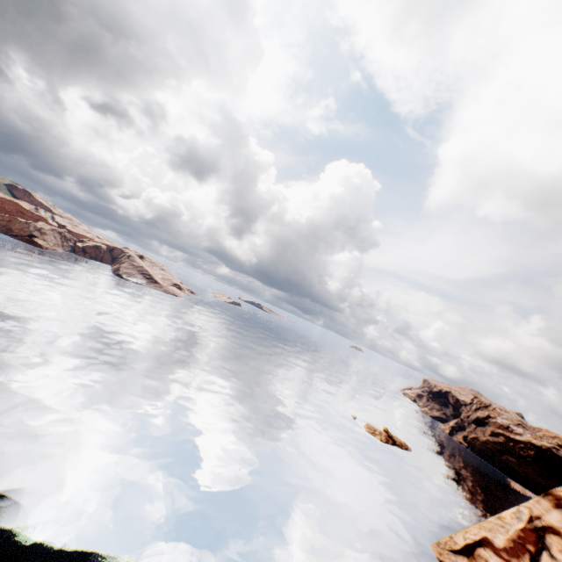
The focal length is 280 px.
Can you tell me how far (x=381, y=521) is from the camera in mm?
32812

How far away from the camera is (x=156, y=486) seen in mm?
24328

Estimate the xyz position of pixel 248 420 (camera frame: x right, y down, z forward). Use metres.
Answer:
(-5.05, 21.33, 43.06)

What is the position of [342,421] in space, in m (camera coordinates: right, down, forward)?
(13.35, 30.39, 60.59)

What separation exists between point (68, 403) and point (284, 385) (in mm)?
46253

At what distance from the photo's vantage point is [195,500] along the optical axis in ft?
80.3

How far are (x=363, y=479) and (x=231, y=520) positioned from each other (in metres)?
24.6

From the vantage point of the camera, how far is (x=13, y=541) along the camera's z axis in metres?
16.4

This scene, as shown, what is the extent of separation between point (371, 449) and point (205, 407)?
108 feet

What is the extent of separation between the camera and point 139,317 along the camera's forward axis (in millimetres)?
72000

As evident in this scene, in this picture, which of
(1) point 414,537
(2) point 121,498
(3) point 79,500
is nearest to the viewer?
(3) point 79,500

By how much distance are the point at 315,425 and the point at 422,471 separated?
72.3 feet

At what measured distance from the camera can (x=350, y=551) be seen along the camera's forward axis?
86.6 ft

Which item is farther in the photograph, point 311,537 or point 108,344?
point 108,344

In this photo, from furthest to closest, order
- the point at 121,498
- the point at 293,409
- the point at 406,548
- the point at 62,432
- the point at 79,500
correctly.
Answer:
the point at 293,409, the point at 406,548, the point at 62,432, the point at 121,498, the point at 79,500

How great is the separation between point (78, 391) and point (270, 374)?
151 feet

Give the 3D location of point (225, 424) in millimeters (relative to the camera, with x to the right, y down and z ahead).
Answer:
(-7733, 19911, 38969)

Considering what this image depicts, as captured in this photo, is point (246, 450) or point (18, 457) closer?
point (18, 457)

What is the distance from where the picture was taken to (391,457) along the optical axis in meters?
52.5

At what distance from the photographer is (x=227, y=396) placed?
48.3 m

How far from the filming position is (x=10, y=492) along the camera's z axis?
61.9 ft

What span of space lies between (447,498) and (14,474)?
5745 centimetres

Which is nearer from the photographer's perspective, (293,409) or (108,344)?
(108,344)
